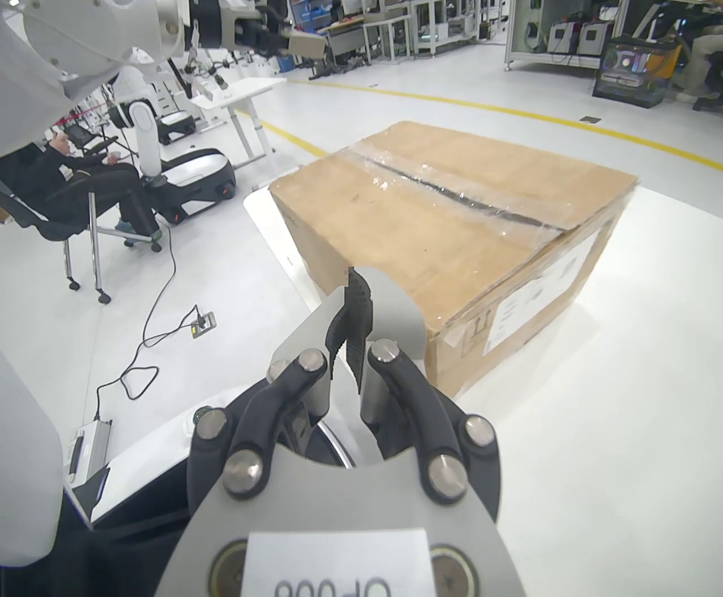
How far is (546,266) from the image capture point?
202 mm

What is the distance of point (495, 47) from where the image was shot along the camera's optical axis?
3625 millimetres

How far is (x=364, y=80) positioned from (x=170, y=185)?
11.265 ft

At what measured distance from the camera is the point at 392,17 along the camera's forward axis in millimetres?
4091

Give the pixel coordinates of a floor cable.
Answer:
(144, 339)

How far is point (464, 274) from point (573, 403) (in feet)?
0.67

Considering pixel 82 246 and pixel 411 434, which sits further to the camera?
pixel 82 246

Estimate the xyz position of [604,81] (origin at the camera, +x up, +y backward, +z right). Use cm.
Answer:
(166.3, -192.2, 201.7)

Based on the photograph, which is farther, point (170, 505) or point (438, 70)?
point (438, 70)

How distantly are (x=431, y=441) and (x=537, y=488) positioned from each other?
0.843 feet

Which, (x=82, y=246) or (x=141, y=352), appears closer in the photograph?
(x=141, y=352)

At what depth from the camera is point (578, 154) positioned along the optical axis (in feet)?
5.12

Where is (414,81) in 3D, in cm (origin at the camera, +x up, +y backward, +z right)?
(262.0, -329.5, 77.9)

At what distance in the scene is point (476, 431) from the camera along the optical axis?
0.07 metres

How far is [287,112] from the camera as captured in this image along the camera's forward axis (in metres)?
3.63

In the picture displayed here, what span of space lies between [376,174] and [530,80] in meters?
3.43

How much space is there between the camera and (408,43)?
4.16m

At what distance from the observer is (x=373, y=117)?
2.75 metres
